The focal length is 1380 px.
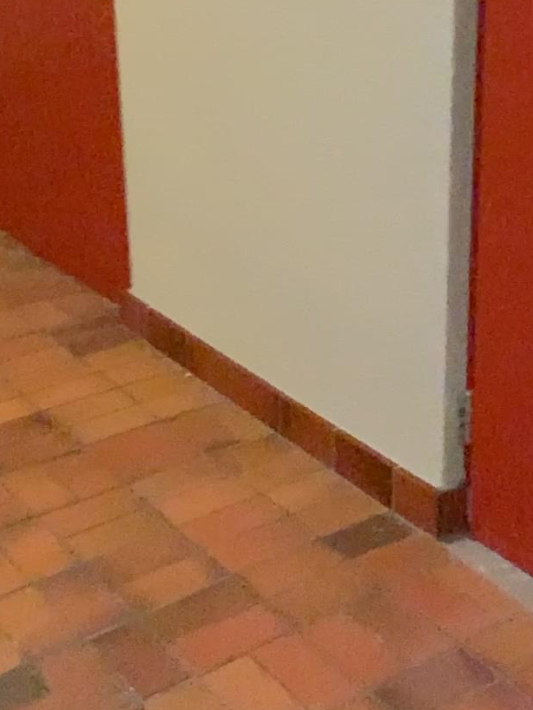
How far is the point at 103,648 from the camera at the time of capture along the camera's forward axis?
2454 mm

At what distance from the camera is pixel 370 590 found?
8.51ft

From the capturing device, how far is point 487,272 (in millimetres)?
2480

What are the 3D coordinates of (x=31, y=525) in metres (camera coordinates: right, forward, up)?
(-0.46, 2.81, -0.33)

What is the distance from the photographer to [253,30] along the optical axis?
289 cm

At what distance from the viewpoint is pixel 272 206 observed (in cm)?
300

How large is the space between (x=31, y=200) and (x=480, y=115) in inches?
80.0

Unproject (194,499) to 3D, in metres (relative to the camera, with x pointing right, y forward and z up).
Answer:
(-0.15, 2.89, -0.29)

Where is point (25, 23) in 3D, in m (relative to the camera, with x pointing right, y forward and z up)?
(-0.69, 3.90, 0.94)

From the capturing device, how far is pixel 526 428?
2521 mm

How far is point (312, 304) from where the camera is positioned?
2971 mm

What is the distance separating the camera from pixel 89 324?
12.2 feet

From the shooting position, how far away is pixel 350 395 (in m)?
2.93
